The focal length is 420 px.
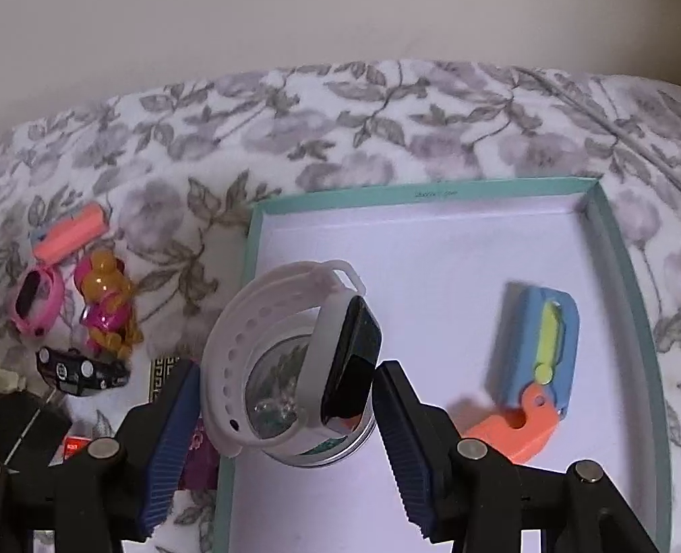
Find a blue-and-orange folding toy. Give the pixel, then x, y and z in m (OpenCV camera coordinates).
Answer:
(535, 365), at (0.103, 0.046, 0.197)

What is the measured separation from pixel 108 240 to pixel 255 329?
0.24 m

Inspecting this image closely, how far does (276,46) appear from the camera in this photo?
37.8 cm

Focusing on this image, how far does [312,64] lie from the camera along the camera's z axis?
38.5cm

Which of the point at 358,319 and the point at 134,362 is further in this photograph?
the point at 134,362

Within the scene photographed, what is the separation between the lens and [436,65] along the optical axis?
1.161 feet

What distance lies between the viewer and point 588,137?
0.957ft

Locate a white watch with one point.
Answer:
[299,358]

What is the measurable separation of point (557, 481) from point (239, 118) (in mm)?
364

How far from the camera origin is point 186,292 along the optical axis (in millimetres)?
270

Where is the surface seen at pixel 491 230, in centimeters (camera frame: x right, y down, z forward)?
(10.0, -2.9, 25.9)

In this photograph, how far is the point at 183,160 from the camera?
1.102 feet

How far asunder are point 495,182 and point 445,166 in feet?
0.18

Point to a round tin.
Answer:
[329, 449]

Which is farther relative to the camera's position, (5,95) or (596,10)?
(5,95)

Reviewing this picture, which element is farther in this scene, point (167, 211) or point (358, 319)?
point (167, 211)

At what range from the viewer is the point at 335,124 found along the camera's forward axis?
33.0 cm

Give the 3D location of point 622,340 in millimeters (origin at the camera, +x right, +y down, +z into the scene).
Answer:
(173, 40, 209)

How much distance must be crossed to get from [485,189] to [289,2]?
265 millimetres

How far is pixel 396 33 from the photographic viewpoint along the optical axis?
0.36 m

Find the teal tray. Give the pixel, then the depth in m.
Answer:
(417,193), 0.256 m
